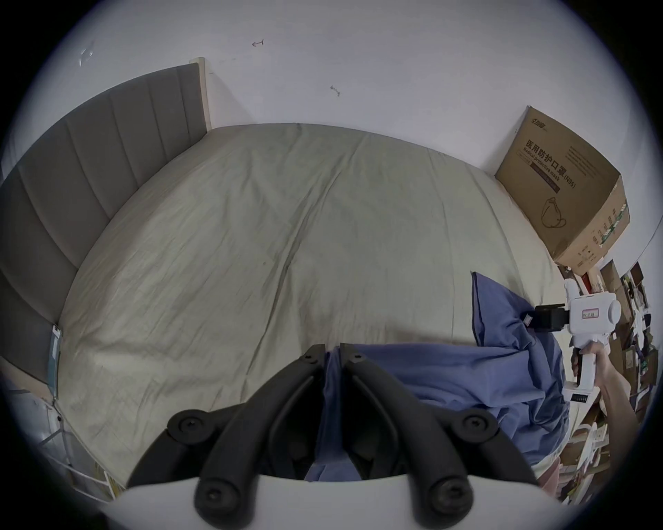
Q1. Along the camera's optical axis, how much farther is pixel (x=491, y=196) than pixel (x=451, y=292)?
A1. About 27.9 centimeters

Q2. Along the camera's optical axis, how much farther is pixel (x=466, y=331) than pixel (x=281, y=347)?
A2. About 3.4 centimeters

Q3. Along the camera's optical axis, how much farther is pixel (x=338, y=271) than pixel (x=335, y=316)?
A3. About 4.0 centimeters

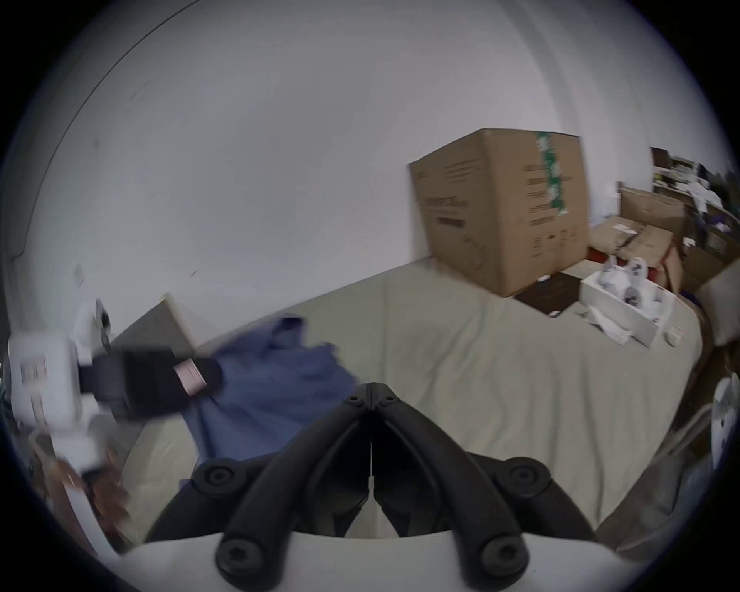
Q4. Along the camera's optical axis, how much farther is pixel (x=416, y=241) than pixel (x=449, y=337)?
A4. About 58.3 centimeters

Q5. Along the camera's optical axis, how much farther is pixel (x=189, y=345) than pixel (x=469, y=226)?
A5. About 34.8 centimeters

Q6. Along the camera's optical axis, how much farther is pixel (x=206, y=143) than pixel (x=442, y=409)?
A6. About 36.1 centimeters

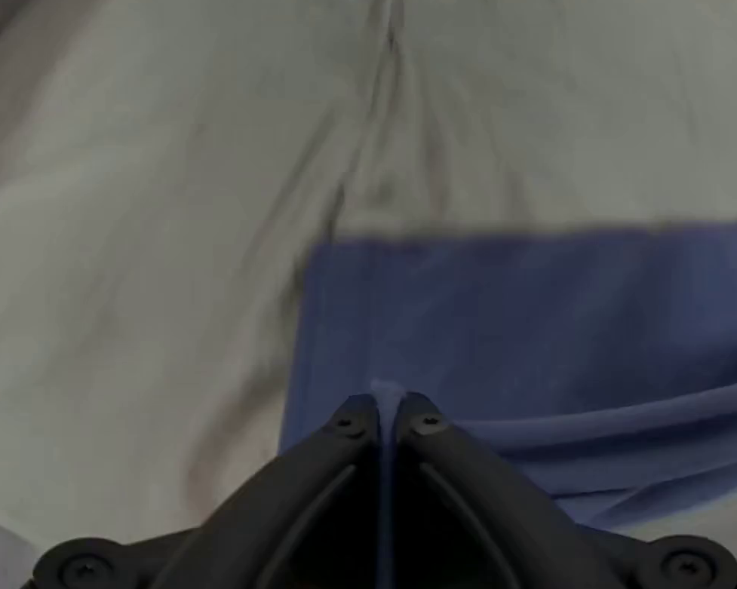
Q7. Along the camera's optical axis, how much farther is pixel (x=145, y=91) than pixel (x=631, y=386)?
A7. About 10.3 centimeters

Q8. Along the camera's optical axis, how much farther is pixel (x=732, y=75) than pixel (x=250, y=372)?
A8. About 7.4 centimeters

